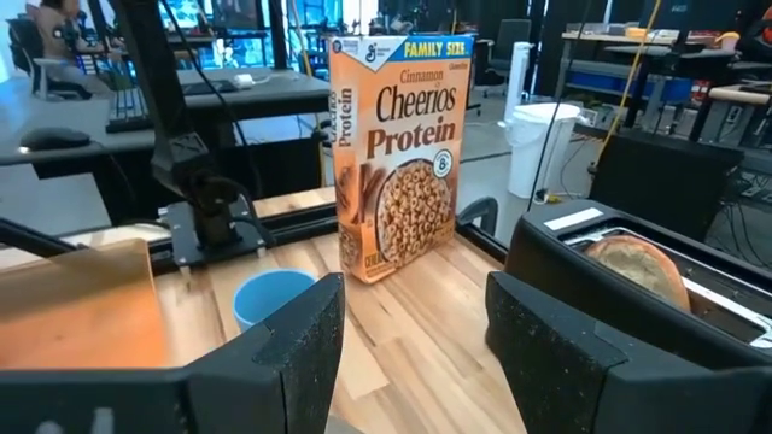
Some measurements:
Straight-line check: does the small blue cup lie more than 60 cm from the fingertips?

No

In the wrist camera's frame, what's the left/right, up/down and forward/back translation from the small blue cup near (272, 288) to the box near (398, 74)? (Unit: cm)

12.4 cm right; 23.0 cm up; 6.4 cm forward

